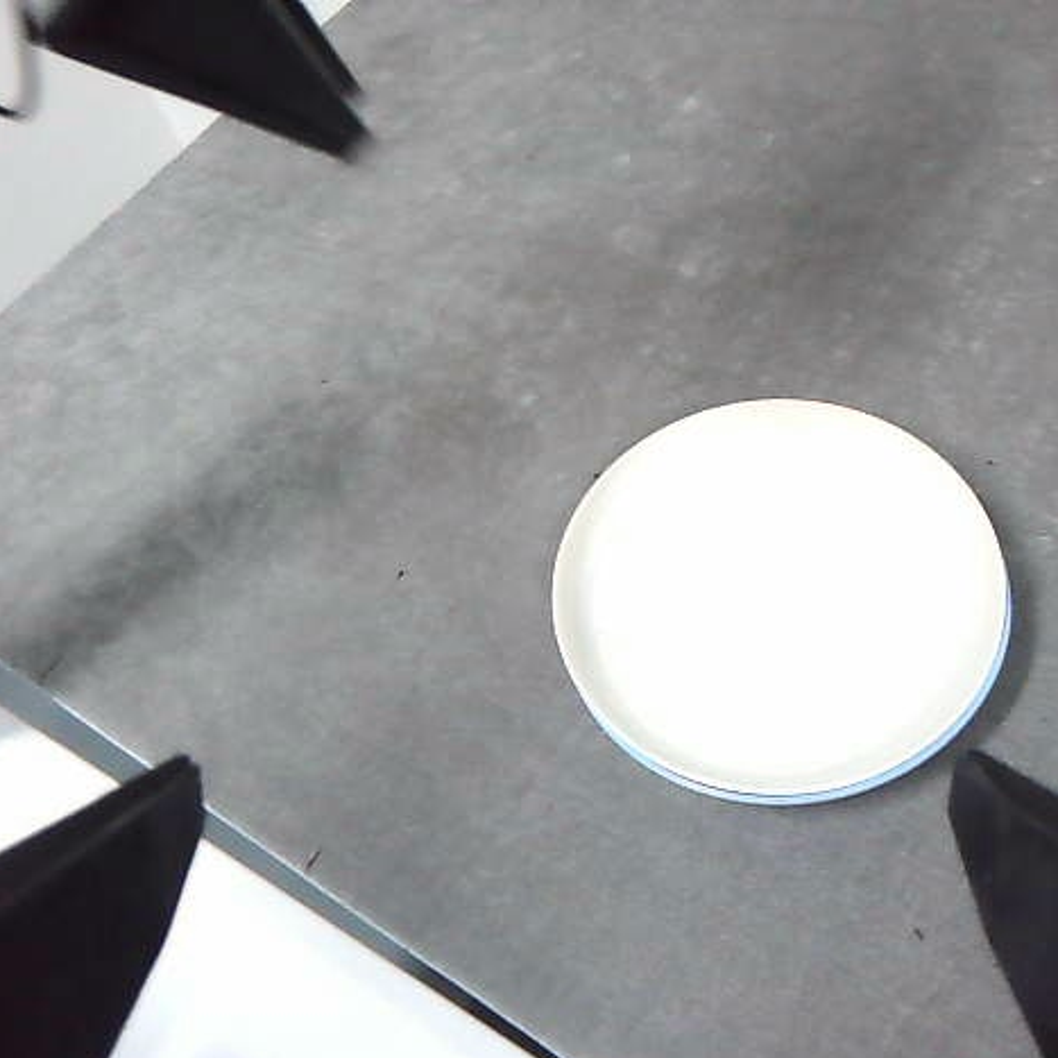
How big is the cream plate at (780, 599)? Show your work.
True size ≈ 20.8 cm
Edges: (551, 602), (1011, 602)
Apparent size = 1011 - 551 = 460 px
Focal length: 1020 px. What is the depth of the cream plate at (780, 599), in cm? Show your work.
Distance = focal length * true size / apparent size = 1020 * 20.8 / 460 = 46.1 cm
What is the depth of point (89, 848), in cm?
9.8
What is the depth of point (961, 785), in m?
0.120
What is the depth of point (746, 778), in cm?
43.7
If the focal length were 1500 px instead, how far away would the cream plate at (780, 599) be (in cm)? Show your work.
Distance = focal length * true size / apparent size = 1500 * 20.8 / 460 = 67.8 cm
